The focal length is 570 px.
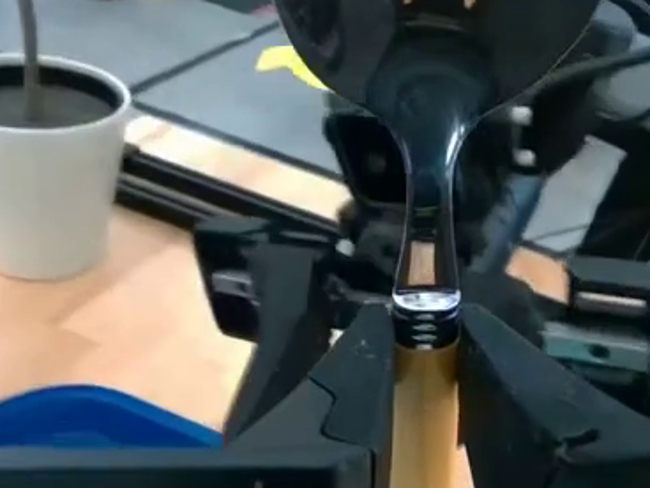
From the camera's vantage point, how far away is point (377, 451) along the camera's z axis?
65 mm

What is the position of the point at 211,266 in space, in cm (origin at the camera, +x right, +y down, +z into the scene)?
(-4.9, 1.0, 25.2)

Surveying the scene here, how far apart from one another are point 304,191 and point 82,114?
0.27 metres

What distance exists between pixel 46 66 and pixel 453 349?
16.92 inches

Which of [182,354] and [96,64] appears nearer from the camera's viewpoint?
[182,354]

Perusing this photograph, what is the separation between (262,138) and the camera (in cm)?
263.4

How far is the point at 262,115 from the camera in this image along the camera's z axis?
2.83 meters

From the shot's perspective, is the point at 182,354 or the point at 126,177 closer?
the point at 182,354

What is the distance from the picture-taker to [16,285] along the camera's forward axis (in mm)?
445

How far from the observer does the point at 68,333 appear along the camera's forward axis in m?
0.42

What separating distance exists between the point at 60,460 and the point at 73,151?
1.283ft

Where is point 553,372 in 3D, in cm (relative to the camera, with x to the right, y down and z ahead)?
(3.1, 1.7, 7.5)

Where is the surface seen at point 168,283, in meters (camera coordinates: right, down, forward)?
(-0.128, 0.033, 0.482)

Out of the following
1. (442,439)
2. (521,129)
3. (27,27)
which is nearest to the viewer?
(442,439)

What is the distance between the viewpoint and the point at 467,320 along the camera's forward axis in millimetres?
96

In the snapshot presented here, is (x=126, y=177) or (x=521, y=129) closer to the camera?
(x=521, y=129)

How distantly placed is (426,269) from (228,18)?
4232mm

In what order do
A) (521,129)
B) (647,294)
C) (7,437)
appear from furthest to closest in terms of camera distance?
(7,437) > (521,129) > (647,294)

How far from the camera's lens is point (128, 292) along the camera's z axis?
0.47 metres

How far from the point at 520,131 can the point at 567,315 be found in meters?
0.09

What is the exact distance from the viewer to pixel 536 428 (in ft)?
0.20

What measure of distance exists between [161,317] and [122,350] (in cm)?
4.3

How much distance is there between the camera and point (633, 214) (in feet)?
2.41
